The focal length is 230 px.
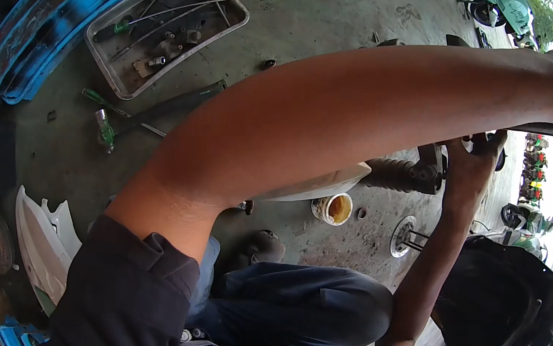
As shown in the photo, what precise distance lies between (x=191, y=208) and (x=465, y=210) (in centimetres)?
27.9

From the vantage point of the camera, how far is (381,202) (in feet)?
2.772

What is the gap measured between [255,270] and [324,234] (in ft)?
1.034

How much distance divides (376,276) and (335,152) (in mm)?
1082

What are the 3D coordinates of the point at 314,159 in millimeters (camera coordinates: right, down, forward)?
(18, -6, 104)

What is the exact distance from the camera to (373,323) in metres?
0.247

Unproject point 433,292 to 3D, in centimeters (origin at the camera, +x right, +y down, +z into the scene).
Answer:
(22.5, 16.9, 23.4)

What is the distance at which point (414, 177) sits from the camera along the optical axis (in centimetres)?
27.0

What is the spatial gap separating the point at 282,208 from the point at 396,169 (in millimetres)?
406

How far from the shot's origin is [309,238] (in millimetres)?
726

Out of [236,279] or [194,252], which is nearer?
[194,252]

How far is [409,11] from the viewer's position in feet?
2.705

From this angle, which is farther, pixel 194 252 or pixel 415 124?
pixel 194 252

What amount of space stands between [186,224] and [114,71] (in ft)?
1.850

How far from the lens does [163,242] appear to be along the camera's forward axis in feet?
0.320

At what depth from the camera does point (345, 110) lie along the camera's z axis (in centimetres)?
8.9

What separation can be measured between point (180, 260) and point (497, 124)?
0.548 ft

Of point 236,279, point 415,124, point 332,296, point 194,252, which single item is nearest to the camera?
point 415,124

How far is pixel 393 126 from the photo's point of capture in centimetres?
8.7

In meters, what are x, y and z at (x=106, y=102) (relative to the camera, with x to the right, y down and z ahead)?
(-0.431, -0.186, 0.432)

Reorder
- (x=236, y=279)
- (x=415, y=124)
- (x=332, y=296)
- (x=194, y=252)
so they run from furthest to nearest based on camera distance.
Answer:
1. (x=236, y=279)
2. (x=332, y=296)
3. (x=194, y=252)
4. (x=415, y=124)

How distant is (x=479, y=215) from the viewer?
5.095ft
